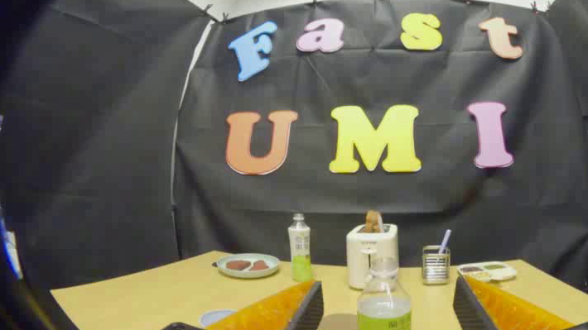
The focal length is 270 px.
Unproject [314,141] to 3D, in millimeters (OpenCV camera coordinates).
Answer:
(76, -101, 1027)

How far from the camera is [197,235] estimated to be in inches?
44.75

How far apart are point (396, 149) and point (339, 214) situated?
344 millimetres

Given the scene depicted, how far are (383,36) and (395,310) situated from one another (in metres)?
1.19

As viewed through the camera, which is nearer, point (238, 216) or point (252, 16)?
point (238, 216)

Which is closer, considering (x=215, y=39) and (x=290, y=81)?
(x=290, y=81)

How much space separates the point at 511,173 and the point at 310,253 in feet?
2.67

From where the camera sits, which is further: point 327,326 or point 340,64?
point 340,64

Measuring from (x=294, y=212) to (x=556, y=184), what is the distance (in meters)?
0.98

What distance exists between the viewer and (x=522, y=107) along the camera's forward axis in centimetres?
69.7

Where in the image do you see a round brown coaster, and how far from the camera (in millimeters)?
(339, 325), 399 millimeters

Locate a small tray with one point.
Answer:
(488,271)

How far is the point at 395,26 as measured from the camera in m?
1.01

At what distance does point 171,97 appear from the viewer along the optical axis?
123.1 cm

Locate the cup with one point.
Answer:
(215, 316)

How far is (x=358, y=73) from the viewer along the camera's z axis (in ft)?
3.36

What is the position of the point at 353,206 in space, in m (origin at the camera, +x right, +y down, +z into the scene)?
(0.207, 0.169, 0.925)

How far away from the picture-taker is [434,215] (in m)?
0.81

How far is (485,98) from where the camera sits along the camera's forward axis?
0.80 metres

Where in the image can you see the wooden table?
(127,313)

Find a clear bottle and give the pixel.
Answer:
(385, 327)

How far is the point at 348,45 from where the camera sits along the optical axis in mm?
1069

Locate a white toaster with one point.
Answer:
[371, 254]
